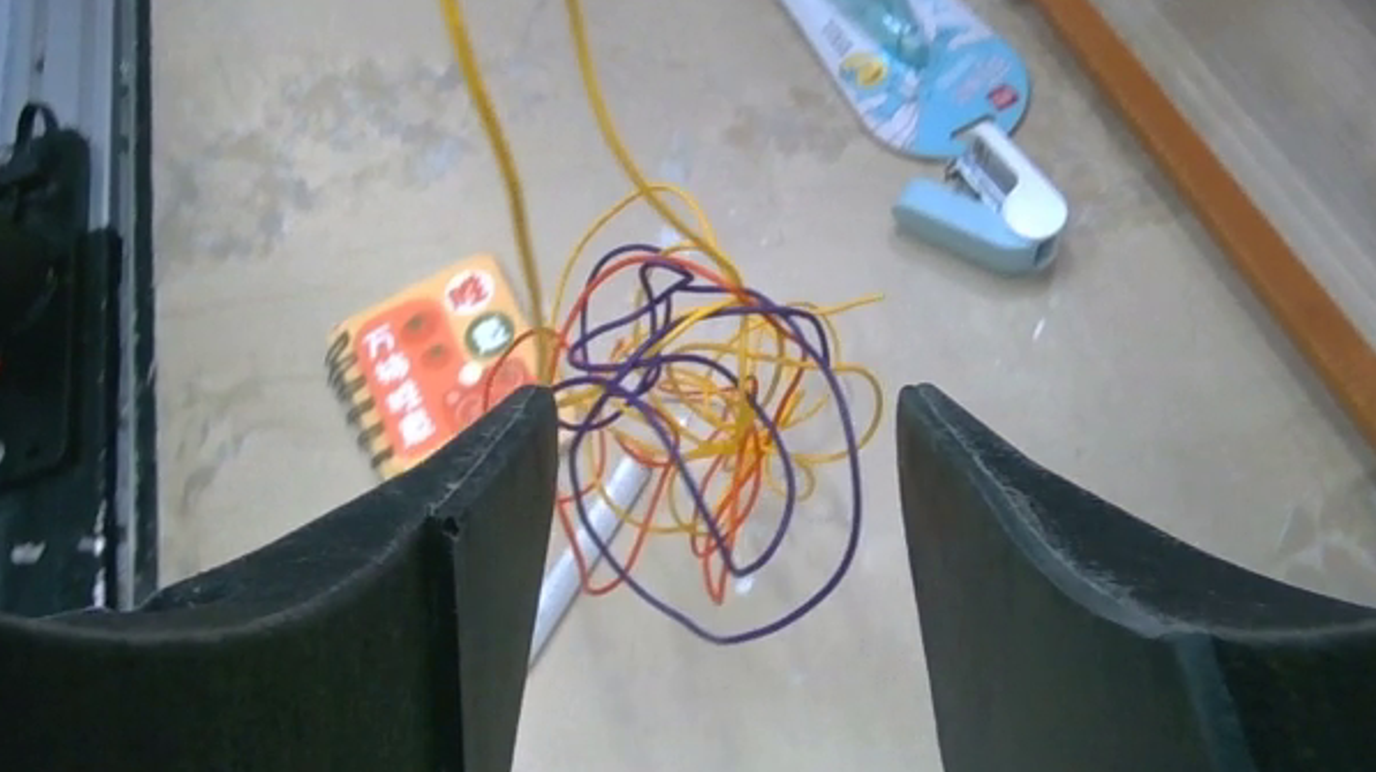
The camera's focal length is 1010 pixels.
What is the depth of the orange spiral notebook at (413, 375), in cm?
42.4
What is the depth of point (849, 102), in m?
0.476
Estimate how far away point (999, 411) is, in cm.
39.6
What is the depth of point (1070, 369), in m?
0.399
